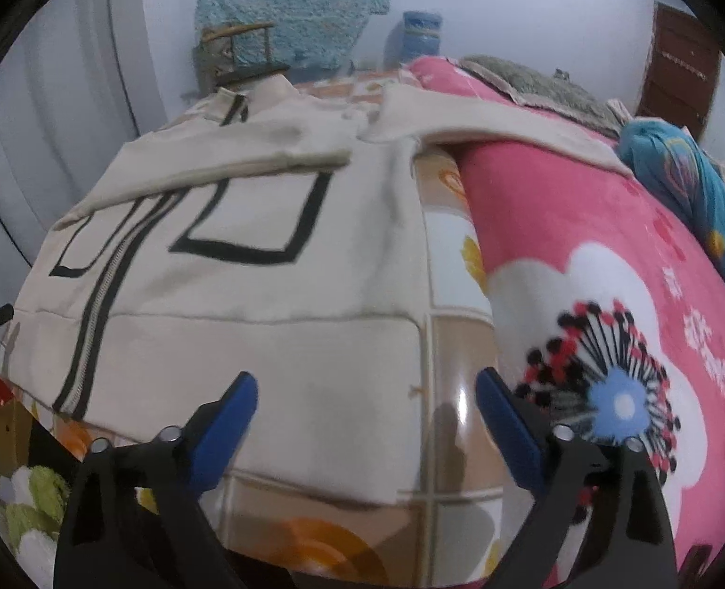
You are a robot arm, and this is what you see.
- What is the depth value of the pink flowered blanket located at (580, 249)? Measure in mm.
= 163
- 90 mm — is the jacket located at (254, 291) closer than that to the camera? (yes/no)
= no
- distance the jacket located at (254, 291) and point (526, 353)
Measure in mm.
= 177
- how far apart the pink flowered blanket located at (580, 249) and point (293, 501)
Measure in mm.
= 235
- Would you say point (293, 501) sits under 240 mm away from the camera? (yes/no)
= yes
